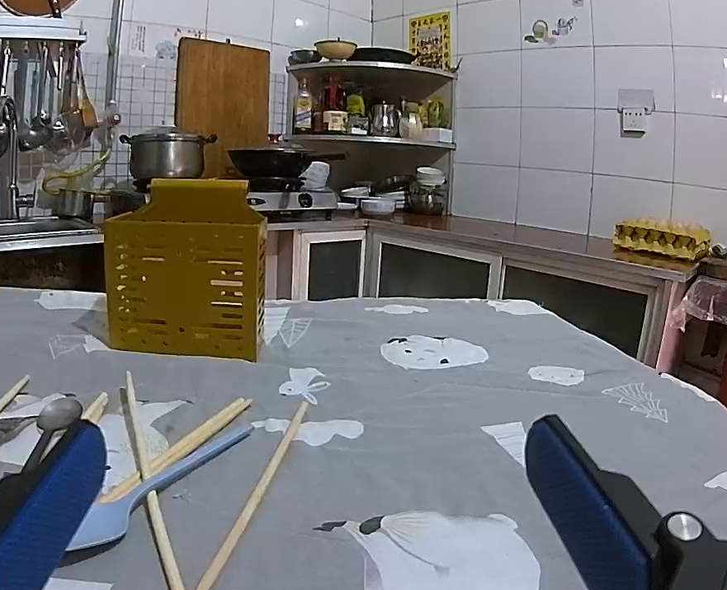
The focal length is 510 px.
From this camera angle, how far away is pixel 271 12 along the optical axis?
196.2 cm

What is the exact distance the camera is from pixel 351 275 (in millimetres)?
1818

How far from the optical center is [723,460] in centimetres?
29.6

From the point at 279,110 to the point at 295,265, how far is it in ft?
2.866

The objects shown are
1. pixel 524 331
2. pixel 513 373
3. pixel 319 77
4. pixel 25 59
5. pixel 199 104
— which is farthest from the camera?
pixel 319 77

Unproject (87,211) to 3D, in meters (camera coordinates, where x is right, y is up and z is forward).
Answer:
(-0.901, 0.271, 1.480)

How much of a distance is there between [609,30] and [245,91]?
4.889 feet

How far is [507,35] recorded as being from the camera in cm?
188.5

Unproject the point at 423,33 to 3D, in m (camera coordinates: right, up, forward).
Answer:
(0.308, 1.229, 2.172)

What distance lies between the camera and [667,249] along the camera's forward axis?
4.368ft

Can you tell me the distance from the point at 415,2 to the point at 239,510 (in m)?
2.471

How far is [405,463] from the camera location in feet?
1.039

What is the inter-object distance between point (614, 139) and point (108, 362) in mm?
1819

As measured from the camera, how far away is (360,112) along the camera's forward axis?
6.991 feet

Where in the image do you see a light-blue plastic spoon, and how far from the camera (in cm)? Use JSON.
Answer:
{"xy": [110, 521], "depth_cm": 21.5}

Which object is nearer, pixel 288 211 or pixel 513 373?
pixel 513 373

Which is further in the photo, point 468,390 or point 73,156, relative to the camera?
point 73,156

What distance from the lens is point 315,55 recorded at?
203.8 cm
